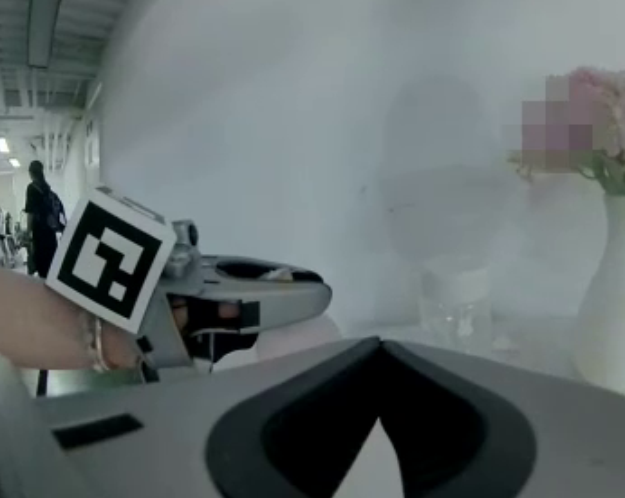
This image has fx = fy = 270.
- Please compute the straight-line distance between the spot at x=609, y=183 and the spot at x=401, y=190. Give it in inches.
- 12.6 in
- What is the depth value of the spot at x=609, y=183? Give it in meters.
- 0.148 m
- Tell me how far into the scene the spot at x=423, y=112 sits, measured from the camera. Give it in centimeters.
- 38.4 cm
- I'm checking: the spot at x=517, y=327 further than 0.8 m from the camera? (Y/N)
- N
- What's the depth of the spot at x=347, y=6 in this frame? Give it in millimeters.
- 421 mm
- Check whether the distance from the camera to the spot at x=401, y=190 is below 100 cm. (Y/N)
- Y
